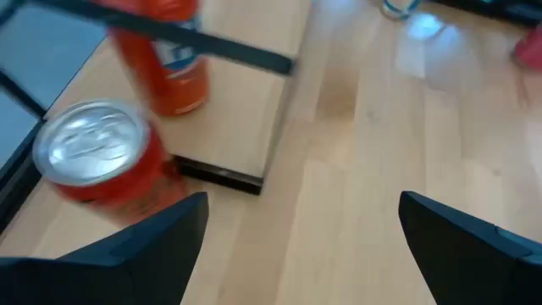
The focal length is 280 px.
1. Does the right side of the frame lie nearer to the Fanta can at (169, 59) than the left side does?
no
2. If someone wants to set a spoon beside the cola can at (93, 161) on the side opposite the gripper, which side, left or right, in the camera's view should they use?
left
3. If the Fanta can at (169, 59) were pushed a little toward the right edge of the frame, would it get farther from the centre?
no
